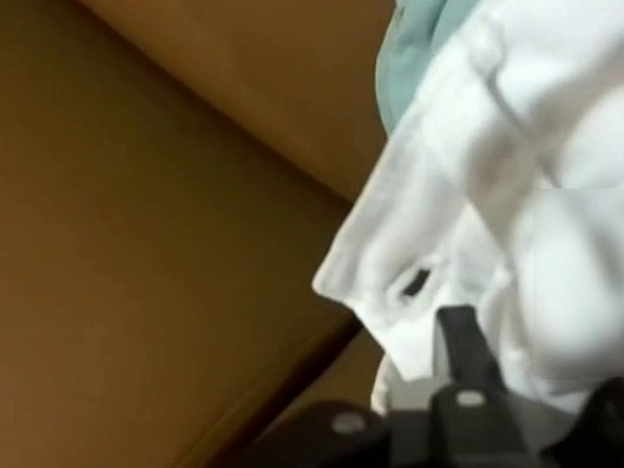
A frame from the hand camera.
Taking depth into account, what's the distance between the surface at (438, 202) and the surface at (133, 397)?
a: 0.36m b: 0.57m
a

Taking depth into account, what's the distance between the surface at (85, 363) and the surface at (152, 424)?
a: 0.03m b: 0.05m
b

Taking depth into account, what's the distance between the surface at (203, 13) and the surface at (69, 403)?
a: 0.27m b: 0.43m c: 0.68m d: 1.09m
a

